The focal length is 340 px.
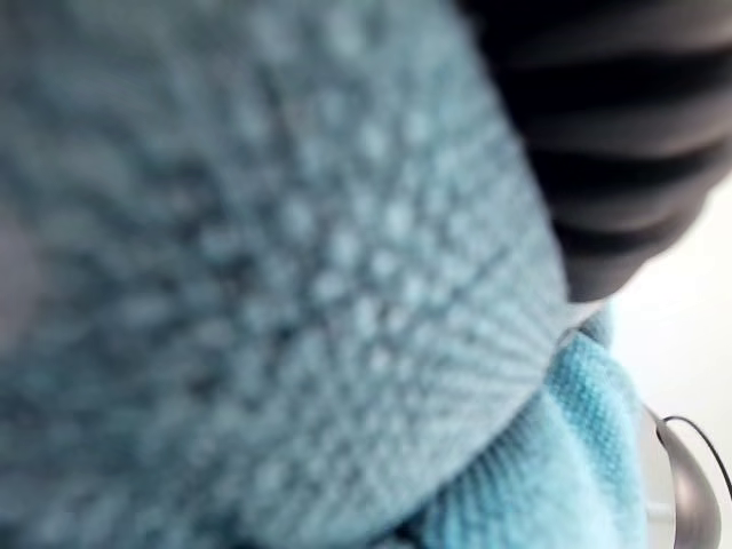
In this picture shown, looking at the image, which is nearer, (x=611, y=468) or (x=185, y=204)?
(x=185, y=204)

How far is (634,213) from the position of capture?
0.07m

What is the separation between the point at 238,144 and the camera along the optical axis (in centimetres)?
3.4

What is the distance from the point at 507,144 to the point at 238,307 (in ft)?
0.13

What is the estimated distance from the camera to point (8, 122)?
1.13 inches

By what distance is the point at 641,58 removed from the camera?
0.04 m

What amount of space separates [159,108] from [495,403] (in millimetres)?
58

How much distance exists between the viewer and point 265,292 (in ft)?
0.12

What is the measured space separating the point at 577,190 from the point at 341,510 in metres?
0.06

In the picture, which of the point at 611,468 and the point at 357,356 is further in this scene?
the point at 611,468

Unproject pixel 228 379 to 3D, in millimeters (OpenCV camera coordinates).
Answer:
(-16, 10, 38)

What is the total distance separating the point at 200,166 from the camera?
1.33 inches

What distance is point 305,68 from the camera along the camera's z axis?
3.4 centimetres

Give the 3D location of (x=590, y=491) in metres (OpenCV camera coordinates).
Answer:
(0.043, 0.041, 0.069)

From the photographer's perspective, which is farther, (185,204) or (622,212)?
(622,212)

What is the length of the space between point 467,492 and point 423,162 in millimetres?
48

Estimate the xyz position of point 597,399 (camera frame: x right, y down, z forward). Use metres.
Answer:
(0.050, 0.026, 0.078)

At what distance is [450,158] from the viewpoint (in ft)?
0.13

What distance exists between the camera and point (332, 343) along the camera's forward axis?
4.1 cm

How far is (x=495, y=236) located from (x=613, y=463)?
0.227 feet
